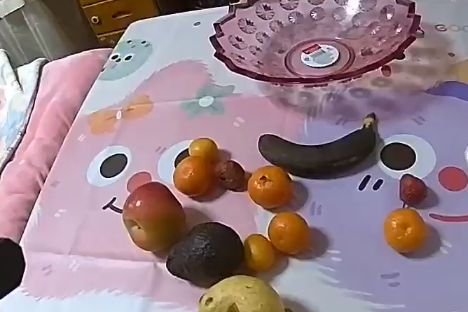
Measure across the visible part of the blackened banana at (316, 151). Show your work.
Physical size ≈ 12.1 cm
Opposite edges: (268, 161), (376, 140)
Size in pixels = √((376 − 268)² + (161 − 140)²) = 110 px
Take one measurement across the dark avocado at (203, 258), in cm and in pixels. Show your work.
Physical size ≈ 6.5 cm
Opposite edges: (185, 279), (232, 229)
Size in pixels = √((232 − 185)² + (279 − 229)²) = 69 px
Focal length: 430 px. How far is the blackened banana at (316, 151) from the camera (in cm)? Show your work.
Distance from the camera = focal length × physical size ÷ size in pixels = 430 × 12.1 ÷ 110 = 47.3 cm
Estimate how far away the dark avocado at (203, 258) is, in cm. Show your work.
Distance from the camera = focal length × physical size ÷ size in pixels = 430 × 6.5 ÷ 69 = 40.5 cm
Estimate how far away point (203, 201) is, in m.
0.474
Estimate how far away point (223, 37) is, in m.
0.545
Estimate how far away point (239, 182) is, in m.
0.466
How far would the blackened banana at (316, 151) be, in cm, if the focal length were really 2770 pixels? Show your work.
Distance from the camera = focal length × physical size ÷ size in pixels = 2770 × 12.1 ÷ 110 = 304.7 cm
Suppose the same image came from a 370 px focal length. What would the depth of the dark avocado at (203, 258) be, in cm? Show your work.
Distance from the camera = focal length × physical size ÷ size in pixels = 370 × 6.5 ÷ 69 = 34.9 cm
